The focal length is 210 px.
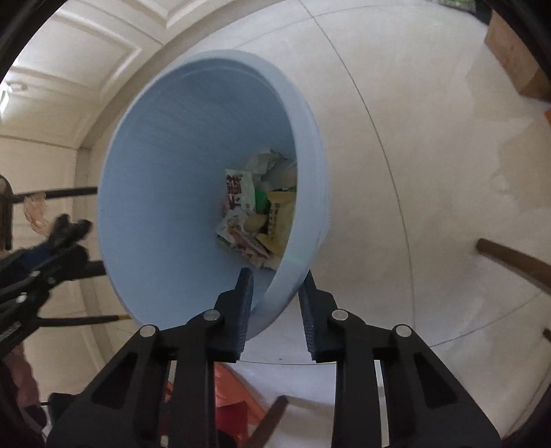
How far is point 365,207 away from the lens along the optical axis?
258mm

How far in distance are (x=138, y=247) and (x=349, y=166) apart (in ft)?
0.92

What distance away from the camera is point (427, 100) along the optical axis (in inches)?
8.33

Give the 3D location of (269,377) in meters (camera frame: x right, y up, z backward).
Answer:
(-0.009, -0.280, -0.309)

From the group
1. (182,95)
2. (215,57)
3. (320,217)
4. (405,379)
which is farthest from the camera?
(182,95)

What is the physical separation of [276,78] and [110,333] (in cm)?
106.0

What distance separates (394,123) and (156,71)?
78.1 centimetres

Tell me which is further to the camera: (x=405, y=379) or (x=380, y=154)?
(x=380, y=154)

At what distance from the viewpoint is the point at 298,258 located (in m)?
0.09

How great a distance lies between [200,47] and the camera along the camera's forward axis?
1.386ft

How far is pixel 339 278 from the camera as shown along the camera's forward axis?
27.1 cm

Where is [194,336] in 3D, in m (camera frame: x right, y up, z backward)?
(-0.028, -0.040, -0.062)

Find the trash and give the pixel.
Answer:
[258,213]

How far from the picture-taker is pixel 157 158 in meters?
0.21

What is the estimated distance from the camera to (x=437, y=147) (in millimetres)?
213

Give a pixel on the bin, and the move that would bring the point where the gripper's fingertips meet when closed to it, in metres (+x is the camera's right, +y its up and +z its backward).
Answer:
(165,179), offset (-0.131, 0.087, -0.098)

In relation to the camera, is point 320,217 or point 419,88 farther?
point 419,88

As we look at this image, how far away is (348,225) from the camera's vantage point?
0.27m

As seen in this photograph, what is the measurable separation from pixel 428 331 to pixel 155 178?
415mm
